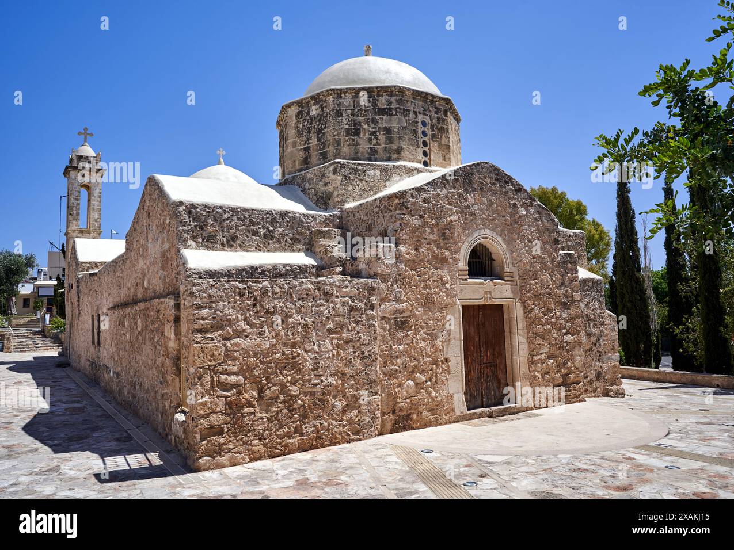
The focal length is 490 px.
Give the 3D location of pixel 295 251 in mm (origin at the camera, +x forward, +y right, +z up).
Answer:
(7728, -1137, 372)

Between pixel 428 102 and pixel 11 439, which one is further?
pixel 428 102

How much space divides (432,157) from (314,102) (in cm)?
271

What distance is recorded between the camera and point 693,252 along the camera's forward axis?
14490 millimetres

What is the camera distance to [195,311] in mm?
5615

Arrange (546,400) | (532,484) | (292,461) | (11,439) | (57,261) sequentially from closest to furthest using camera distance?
(532,484)
(292,461)
(11,439)
(546,400)
(57,261)

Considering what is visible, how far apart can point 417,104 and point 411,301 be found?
15.5 ft

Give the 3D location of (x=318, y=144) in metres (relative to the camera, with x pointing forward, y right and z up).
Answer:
(10.03, -1.01, 2.69)

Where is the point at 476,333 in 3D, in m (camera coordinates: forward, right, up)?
(8.41, 1.89, -1.01)

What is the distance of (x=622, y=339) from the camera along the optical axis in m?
16.5

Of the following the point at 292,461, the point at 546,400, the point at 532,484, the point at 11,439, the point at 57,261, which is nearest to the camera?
the point at 532,484

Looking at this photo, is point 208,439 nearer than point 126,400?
Yes

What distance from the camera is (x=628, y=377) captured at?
1411 cm

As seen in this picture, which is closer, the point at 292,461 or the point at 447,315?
the point at 292,461

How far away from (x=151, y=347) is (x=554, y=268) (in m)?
7.26

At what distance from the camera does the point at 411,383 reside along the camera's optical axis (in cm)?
736

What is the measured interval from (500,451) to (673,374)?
30.3 feet

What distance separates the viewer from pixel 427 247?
7.70 metres

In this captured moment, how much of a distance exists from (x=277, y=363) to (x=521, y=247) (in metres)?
5.11

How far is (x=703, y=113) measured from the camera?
4.13 meters

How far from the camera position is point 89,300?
14339mm

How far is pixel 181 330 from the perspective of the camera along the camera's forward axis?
6039 mm

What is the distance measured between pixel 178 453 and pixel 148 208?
3.98 metres
